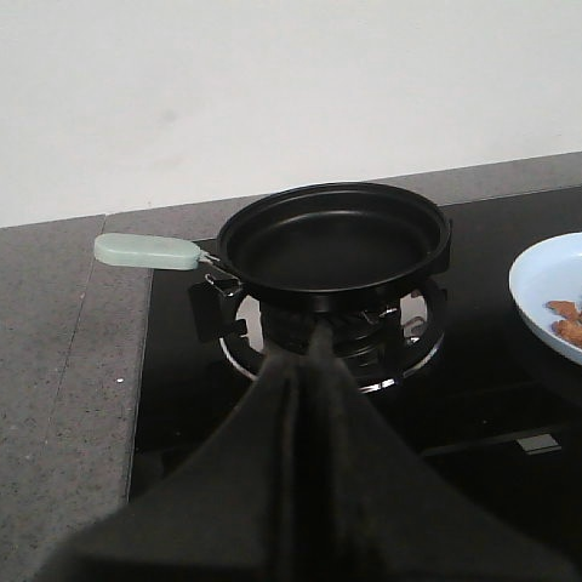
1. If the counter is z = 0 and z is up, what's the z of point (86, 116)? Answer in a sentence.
Relative to the counter, the height of point (86, 116) is 0.112 m.
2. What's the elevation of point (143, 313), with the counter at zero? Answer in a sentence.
Measured up from the counter, point (143, 313) is at 0.000 m.
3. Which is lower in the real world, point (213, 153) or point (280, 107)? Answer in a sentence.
The one that's lower is point (213, 153).
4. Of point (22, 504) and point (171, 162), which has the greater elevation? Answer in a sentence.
Of point (22, 504) and point (171, 162), point (171, 162) is higher.
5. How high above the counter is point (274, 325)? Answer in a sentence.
Relative to the counter, the height of point (274, 325) is 0.028 m.
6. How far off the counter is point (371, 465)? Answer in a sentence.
Measured up from the counter, point (371, 465) is at 0.230 m.
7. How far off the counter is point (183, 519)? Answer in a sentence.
Measured up from the counter, point (183, 519) is at 0.239 m.
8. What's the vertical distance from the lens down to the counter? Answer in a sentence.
The camera is 0.293 m above the counter.
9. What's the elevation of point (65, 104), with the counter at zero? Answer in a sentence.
Measured up from the counter, point (65, 104) is at 0.127 m.
